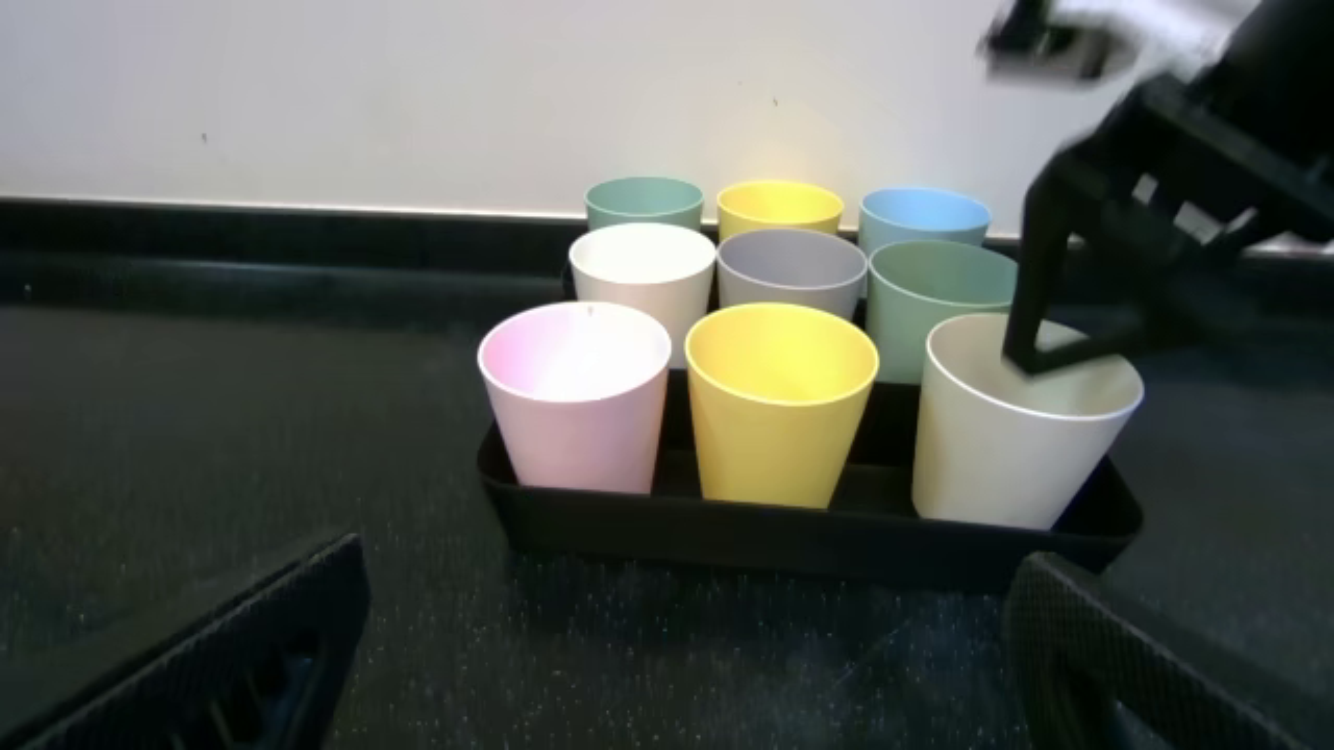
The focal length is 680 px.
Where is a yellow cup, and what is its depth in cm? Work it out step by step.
Location: (782, 407)
Endpoints: (691, 396), (864, 412)
Apparent span = √((864 − 691)² + (412 − 396)²) = 174 px
Real span ≈ 7.2 cm
Depth = focal length × real span ÷ apparent span = 680 × 7.2 ÷ 174 = 28.1 cm
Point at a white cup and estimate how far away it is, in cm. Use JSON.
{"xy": [1022, 426], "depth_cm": 26.0}
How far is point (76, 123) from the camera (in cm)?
58.1
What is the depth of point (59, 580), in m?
0.304
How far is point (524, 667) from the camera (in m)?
0.267
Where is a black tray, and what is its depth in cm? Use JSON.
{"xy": [813, 540], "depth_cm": 28.7}
